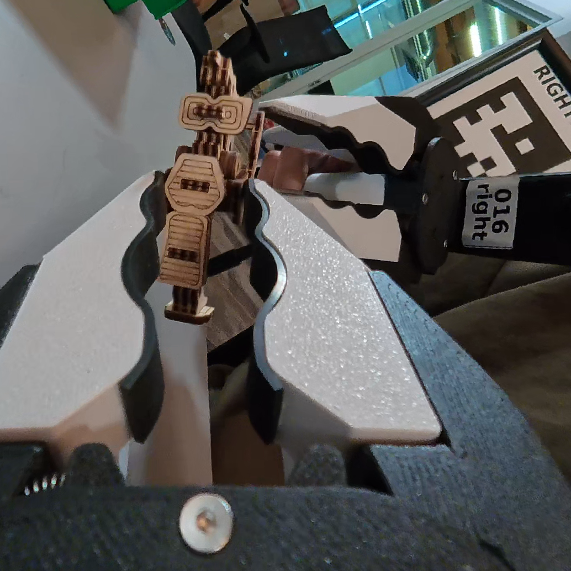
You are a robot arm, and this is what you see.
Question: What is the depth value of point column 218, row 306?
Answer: 223.1 centimetres

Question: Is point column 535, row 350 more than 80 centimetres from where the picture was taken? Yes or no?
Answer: no

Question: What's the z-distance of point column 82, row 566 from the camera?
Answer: 4.9 centimetres

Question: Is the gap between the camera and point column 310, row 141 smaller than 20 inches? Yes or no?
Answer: yes

